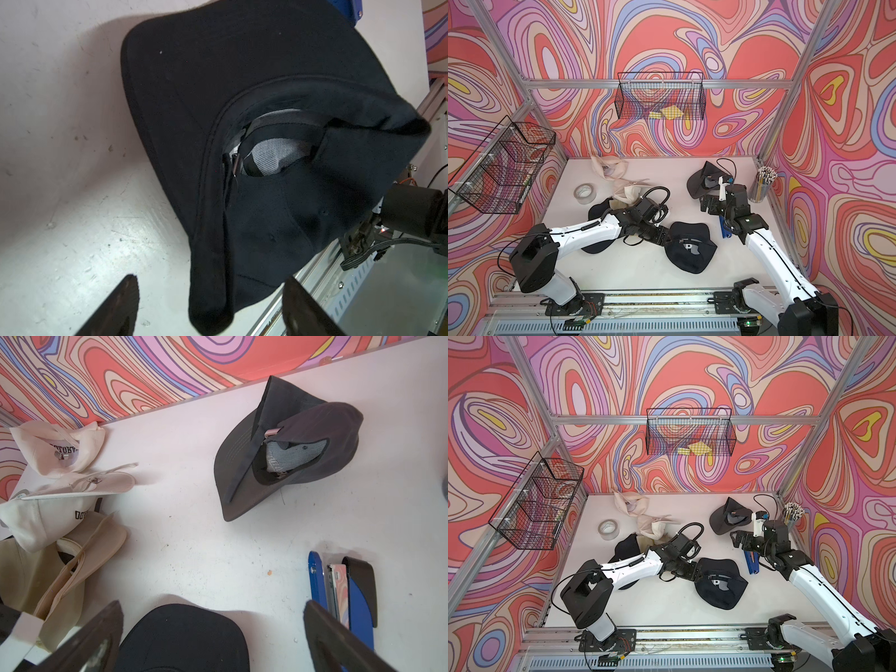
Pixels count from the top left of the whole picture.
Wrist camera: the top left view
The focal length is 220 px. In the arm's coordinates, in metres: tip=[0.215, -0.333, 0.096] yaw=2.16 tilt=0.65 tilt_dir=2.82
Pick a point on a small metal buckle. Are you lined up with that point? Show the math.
Small metal buckle: at (236, 162)
Where the gripper would land if lowered vertically: (207, 287)
Gap right in the picture: about 0.049 m
Gap up in the picture: about 0.044 m
Picture right, in the arm's axes = (cos(yaw), sin(yaw)) = (cos(2.16), sin(2.16)) = (-0.556, 0.831)
Picture up, in the arm's axes = (-sin(yaw), cos(yaw)) = (-0.831, -0.556)
Move = gap right * picture right + gap up * picture up = 0.049 * (-0.556, 0.831) + 0.044 * (-0.831, -0.556) = (-0.064, 0.016) m
Target = tip + move = (0.215, -0.333) + (-0.064, 0.016) = (0.151, -0.317) m
Distance to move = sqrt((-0.064)^2 + 0.016^2) = 0.066 m
Lined up (within 0.02 m)? 0.066 >= 0.02, so no
